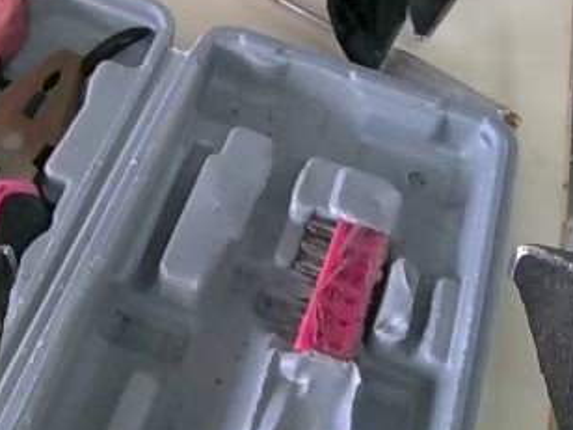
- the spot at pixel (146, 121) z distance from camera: 24.0 cm.
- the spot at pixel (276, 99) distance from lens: 27.3 cm.
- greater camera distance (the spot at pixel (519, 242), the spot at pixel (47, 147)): The spot at pixel (519, 242).
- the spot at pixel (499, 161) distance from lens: 26.2 cm.
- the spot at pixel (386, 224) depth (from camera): 24.1 cm.
